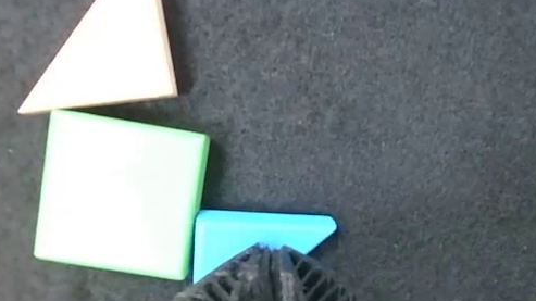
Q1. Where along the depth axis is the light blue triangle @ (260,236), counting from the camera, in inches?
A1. Around 4.9 inches.

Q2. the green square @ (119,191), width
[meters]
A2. Around 0.037 meters.

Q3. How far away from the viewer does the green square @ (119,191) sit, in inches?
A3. Around 4.6 inches.

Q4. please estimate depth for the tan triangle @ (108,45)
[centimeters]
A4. Around 11.7 centimeters.

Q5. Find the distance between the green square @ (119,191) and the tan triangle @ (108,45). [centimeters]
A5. Around 3.5 centimeters.

